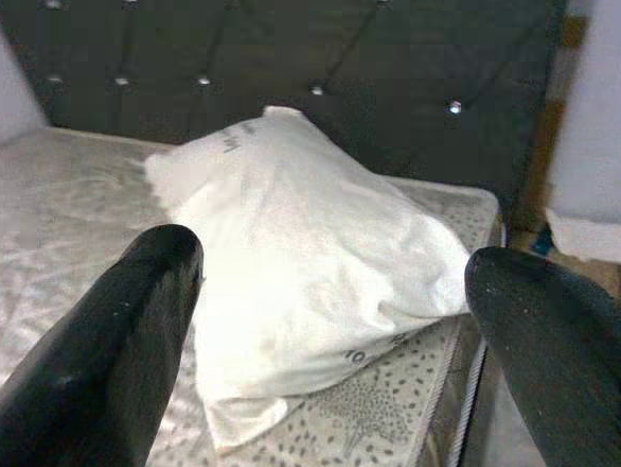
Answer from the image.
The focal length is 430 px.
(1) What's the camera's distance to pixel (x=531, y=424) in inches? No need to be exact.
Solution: 3 in
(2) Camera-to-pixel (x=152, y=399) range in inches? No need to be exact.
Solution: 3 in
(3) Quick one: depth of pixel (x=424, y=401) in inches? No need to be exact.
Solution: 19 in
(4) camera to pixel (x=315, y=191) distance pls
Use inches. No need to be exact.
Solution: 23 in
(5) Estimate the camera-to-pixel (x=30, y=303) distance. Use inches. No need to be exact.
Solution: 27 in
